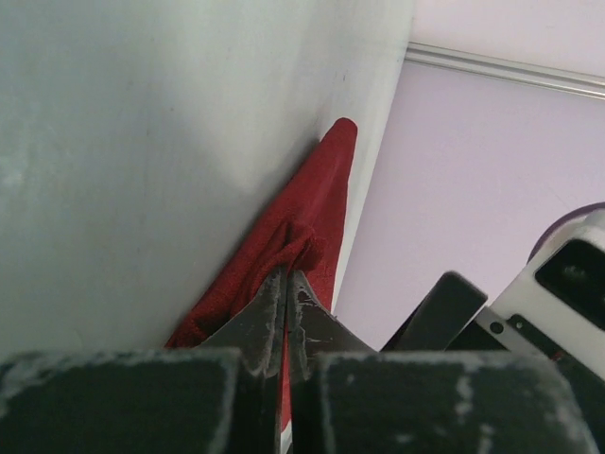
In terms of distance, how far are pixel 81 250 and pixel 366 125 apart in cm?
41.5

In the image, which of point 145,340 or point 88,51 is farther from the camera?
point 145,340

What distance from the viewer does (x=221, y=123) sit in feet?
0.328

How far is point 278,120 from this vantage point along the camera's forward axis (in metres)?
0.143

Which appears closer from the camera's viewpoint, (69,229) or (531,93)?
(69,229)

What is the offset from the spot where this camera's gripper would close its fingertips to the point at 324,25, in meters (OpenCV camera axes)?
(0.014, -0.101, 0.017)

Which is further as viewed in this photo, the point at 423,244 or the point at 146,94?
the point at 423,244

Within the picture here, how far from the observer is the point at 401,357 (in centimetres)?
3.4

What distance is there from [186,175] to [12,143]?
0.145 feet

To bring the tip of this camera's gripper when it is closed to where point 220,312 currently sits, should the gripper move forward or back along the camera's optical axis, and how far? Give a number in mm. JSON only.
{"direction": "back", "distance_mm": 29}

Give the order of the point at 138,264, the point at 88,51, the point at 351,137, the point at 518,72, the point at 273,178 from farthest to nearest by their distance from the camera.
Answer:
1. the point at 518,72
2. the point at 351,137
3. the point at 273,178
4. the point at 138,264
5. the point at 88,51

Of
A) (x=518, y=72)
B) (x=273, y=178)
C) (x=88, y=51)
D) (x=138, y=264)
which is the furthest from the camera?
(x=518, y=72)

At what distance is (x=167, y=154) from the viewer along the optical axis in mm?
80

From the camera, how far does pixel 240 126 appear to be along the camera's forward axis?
0.112 metres

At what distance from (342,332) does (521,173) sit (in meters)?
0.832

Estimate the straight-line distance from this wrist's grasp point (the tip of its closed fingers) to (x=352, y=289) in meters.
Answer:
0.749

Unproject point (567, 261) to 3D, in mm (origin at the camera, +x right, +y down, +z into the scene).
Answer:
(113, 15, 175)

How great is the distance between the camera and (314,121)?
0.197m

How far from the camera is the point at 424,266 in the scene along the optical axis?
84.7cm

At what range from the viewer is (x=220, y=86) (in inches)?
3.70

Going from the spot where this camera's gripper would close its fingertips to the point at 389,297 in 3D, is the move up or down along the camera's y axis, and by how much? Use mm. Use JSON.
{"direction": "down", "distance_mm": 131}

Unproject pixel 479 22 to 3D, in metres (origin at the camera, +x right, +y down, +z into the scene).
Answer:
(0.280, -0.324, 0.646)

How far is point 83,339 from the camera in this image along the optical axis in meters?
0.070

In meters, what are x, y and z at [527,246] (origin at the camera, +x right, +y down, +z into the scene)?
(0.439, 0.038, 0.802)

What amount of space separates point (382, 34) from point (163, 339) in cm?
34.5

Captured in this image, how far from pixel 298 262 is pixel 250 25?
8.2cm
